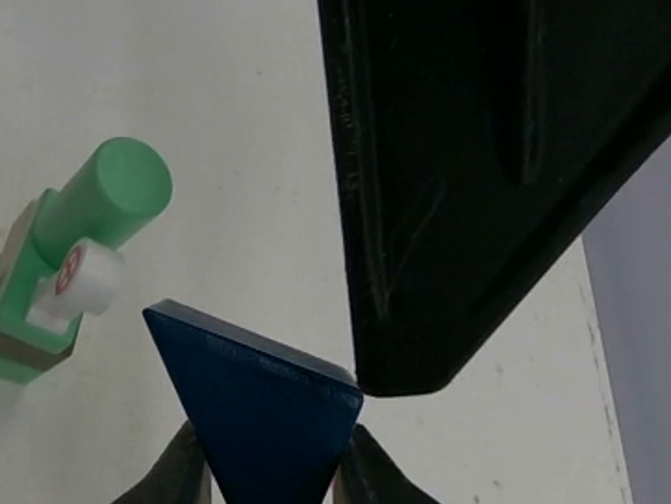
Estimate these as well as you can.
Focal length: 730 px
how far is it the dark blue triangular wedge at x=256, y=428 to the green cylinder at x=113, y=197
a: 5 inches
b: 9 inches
a
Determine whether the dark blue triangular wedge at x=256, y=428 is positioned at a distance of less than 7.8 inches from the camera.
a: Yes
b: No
a
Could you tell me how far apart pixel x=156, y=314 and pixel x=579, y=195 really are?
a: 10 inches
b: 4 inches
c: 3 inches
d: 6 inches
c
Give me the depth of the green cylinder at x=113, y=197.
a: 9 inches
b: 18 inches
a
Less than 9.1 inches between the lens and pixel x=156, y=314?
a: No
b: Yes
b
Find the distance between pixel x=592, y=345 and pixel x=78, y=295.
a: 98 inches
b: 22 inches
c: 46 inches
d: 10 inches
b
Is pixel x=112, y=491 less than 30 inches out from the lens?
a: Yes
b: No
a
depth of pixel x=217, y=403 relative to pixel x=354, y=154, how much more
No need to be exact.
1 inch
